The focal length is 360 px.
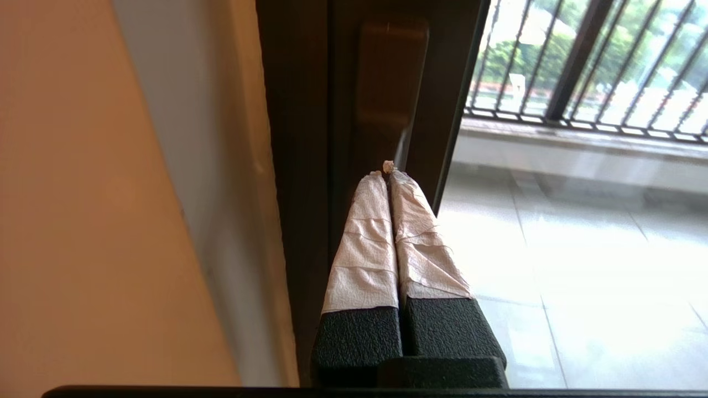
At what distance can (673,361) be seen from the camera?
3.984ft

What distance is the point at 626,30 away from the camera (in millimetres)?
1546

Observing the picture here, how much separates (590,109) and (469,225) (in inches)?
34.50

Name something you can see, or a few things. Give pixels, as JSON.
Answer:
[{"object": "handle", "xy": [392, 72]}]

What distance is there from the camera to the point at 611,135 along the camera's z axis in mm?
1790

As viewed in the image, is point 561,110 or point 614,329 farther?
point 561,110

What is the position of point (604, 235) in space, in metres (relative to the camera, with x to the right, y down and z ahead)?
(1.149, 0.149, 1.629)

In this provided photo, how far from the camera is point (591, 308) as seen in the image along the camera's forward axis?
1350 millimetres

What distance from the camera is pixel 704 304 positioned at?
4.535 feet

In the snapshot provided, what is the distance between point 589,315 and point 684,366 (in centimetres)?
30.0

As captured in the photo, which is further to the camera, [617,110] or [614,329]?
[617,110]

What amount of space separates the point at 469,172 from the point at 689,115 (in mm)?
1066

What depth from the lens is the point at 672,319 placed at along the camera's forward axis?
132.8 centimetres

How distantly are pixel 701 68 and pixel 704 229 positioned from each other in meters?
0.741

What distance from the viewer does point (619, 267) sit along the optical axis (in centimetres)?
150.1

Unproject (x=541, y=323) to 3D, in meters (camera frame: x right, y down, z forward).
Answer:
(0.682, 0.440, 1.296)

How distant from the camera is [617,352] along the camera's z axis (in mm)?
1224
